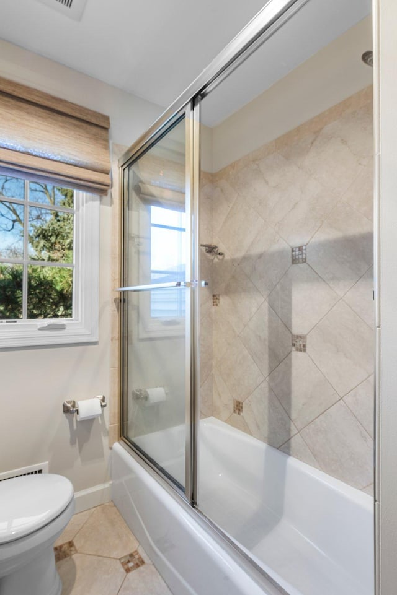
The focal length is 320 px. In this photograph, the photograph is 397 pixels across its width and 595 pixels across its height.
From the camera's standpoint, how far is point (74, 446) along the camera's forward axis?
1809 mm

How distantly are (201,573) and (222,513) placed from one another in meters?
0.37

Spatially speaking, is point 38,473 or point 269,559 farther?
point 38,473

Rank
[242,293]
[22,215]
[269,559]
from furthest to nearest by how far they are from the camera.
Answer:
[242,293] > [22,215] > [269,559]

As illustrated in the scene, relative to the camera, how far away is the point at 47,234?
1867 mm

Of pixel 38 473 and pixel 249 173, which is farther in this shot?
pixel 249 173

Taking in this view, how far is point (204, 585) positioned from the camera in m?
1.13

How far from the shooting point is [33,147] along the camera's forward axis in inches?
64.2

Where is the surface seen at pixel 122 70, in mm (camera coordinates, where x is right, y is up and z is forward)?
(-440, 1316, 1838)

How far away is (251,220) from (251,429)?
1.35 meters

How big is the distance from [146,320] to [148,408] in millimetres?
477

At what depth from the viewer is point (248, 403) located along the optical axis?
2.06m

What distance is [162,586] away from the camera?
52.8 inches

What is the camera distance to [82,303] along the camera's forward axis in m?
1.85

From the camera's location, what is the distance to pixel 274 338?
1.89 m

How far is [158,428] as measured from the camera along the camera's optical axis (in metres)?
1.64

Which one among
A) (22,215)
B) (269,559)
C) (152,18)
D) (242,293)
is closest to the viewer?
(269,559)

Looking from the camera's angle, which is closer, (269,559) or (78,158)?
(269,559)

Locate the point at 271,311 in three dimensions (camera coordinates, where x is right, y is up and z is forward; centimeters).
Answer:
(44, -9, 191)

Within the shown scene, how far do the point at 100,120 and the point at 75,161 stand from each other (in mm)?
326

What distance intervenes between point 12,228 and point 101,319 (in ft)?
2.29

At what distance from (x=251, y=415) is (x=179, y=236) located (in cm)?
125

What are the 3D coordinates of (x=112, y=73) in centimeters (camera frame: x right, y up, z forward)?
(-50, 131, 186)
